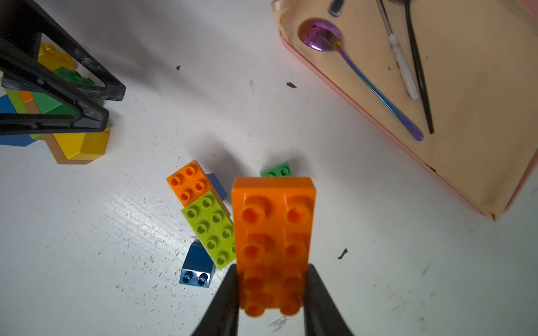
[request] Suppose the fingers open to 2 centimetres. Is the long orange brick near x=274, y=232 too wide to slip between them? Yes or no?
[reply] yes
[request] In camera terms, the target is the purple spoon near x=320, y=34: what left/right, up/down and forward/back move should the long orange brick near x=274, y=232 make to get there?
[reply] right: 6.1 centimetres, up: 17.5 centimetres, forward: 15.3 centimetres
